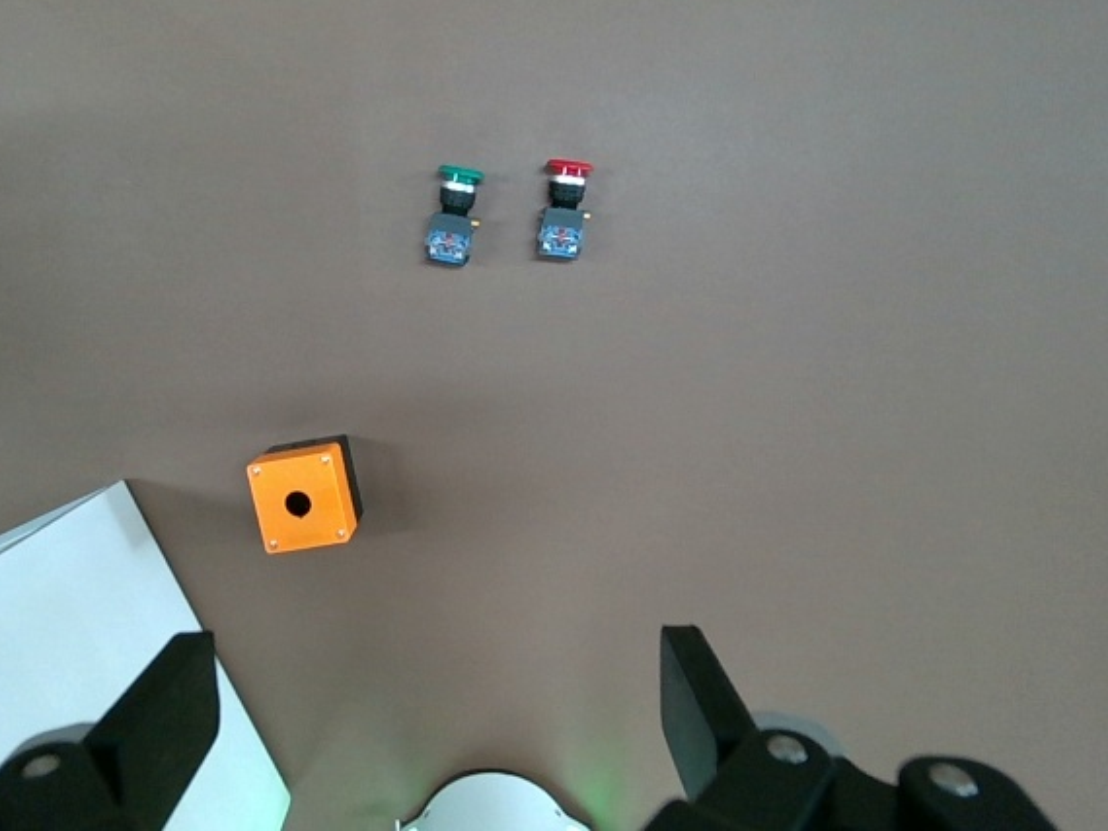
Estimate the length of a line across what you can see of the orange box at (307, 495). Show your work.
Actual span ≈ 8.2 cm
Endpoints: (256, 506), (355, 485)
Span in pixels = √((355 - 256)² + (506 - 485)²) = 101 px
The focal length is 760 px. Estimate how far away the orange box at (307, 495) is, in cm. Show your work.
Distance = focal length × actual span / span in pixels = 760 × 8.2 / 101 = 61.7 cm
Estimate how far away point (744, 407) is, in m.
0.66
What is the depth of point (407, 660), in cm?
70.4
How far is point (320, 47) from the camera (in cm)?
62.0
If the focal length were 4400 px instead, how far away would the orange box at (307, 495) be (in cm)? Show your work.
Distance = focal length × actual span / span in pixels = 4400 × 8.2 / 101 = 357.2 cm
